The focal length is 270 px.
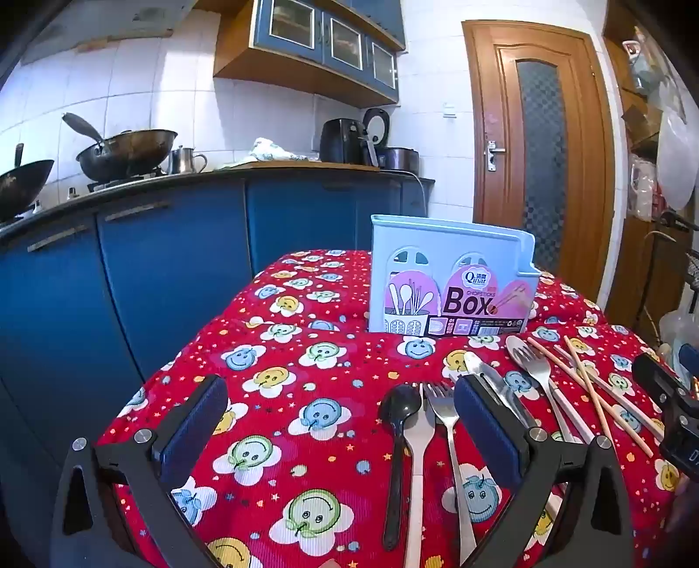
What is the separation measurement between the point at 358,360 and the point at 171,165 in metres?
0.996

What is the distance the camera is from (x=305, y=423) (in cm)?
16.2

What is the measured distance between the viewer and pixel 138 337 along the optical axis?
47.6cm

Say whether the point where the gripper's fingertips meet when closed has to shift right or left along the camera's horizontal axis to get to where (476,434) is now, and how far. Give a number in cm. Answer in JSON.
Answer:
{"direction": "right", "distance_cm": 4.9}

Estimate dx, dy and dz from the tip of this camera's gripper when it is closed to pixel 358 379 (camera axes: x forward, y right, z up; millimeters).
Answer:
(71, 11, -27)

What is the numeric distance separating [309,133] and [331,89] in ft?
0.970

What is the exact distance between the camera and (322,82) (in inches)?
41.35

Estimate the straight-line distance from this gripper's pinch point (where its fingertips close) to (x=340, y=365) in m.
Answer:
0.091

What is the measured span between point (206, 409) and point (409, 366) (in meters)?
0.169

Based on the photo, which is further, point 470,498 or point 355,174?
point 355,174

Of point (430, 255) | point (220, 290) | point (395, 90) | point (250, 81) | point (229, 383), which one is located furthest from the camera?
point (395, 90)

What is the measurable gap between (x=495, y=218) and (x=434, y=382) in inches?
57.09

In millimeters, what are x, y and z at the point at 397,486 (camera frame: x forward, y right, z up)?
(115, 28, -99)

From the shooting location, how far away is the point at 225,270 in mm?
635

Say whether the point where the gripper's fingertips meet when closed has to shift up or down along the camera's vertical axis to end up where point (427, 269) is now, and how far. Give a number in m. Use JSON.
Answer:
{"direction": "up", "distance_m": 0.062}

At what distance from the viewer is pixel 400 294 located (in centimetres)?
24.7

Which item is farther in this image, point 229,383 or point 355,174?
point 355,174

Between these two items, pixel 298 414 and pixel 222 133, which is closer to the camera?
pixel 298 414

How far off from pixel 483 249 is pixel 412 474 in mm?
197

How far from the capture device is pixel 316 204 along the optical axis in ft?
2.708

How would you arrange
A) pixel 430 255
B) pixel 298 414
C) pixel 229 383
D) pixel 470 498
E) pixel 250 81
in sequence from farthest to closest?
pixel 250 81 → pixel 430 255 → pixel 229 383 → pixel 298 414 → pixel 470 498

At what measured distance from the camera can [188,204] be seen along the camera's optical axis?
0.508 metres

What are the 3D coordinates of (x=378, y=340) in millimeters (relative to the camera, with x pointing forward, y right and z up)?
(255, 33, -39)

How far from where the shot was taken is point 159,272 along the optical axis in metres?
0.493

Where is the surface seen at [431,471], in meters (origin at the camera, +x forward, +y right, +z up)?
(0.123, 0.049, -0.097)

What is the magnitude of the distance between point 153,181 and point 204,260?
230mm

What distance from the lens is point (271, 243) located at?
731mm
